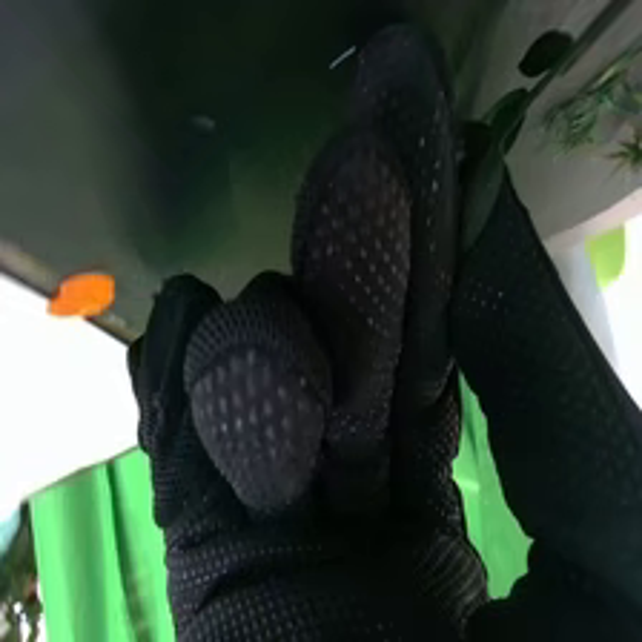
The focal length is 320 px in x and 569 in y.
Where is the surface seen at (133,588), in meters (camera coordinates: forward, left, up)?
(1.148, 0.683, -0.544)

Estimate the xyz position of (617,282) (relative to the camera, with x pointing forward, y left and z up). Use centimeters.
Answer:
(220.1, -201.4, 14.2)

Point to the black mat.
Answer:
(87, 159)

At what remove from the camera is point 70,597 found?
1130mm

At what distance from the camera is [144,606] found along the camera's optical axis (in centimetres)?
114.2

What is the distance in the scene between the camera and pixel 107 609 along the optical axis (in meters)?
1.146

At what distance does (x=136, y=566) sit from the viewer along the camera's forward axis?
1.159 m

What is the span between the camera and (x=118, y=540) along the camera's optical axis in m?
1.164

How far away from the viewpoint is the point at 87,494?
116.7 centimetres

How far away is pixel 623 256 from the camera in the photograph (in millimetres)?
2152

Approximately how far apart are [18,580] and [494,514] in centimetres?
297.0

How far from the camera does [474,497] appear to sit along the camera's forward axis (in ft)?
4.137
